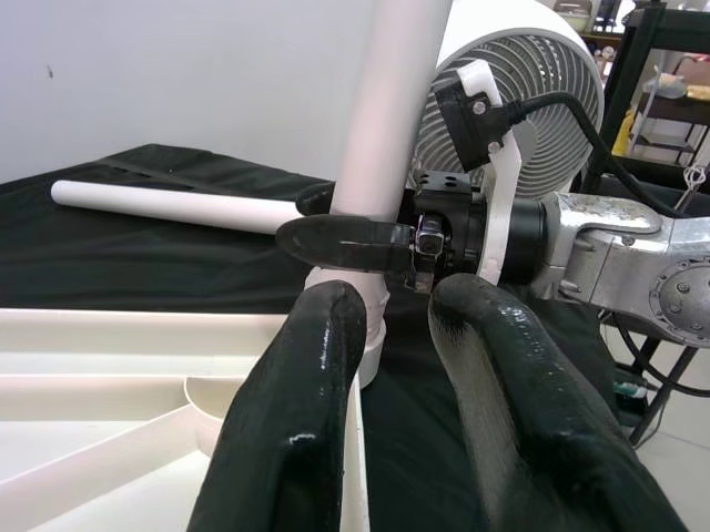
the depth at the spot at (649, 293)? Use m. 0.224 m
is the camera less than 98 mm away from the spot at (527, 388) Yes
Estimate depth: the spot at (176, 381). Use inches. 9.6 in
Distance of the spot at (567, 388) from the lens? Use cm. 6.1 cm
